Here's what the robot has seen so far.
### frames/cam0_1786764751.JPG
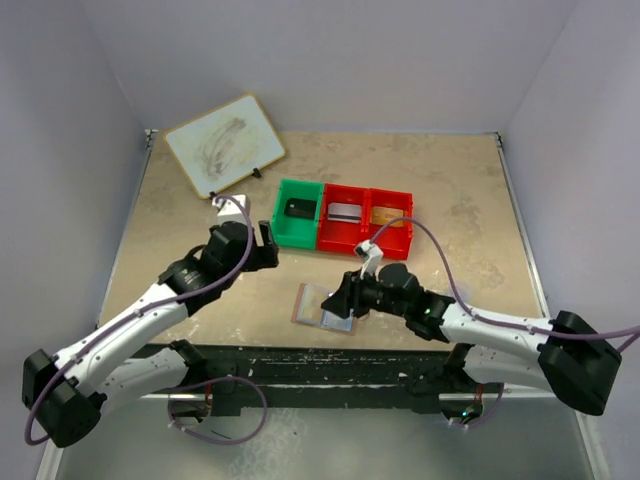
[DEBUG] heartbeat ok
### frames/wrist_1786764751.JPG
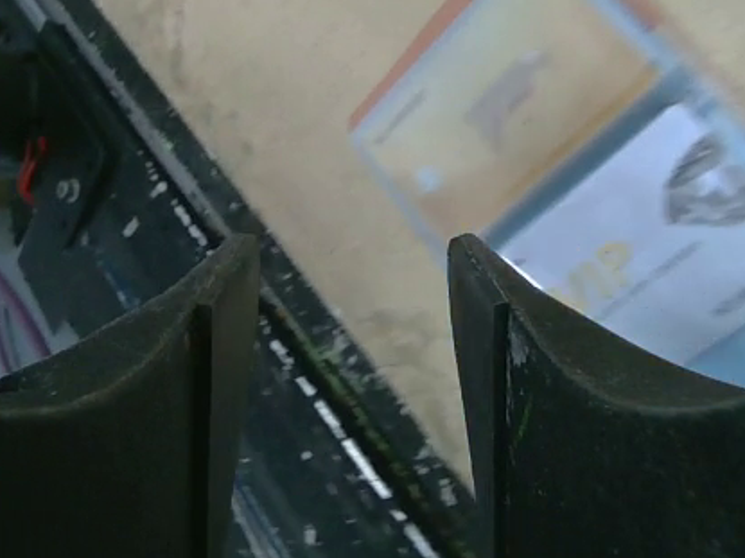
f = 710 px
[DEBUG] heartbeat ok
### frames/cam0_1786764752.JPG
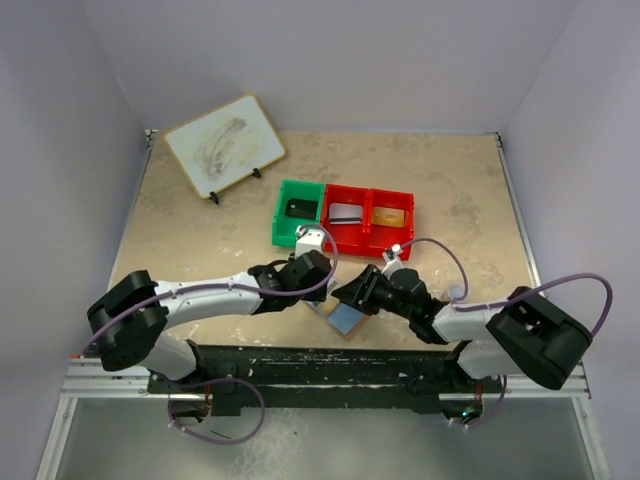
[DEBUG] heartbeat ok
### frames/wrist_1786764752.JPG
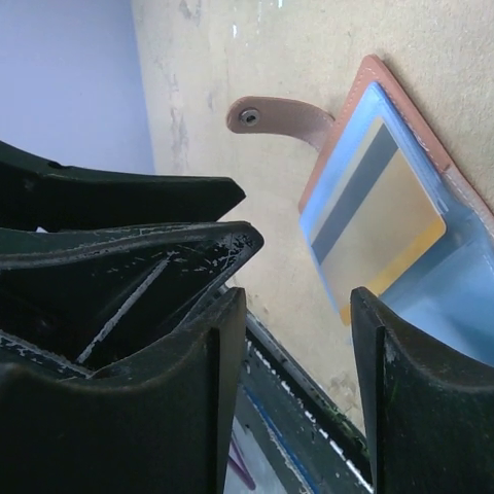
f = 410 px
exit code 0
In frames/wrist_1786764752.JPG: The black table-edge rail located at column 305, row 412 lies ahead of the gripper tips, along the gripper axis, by 1.1 cm.
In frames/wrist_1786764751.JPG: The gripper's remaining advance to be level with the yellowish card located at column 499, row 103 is 7.9 cm.
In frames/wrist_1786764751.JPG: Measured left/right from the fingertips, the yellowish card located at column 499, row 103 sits 4.7 cm right.
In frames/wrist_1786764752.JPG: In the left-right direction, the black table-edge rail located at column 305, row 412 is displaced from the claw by 0.4 cm right.
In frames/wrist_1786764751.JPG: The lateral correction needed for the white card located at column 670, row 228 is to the right.
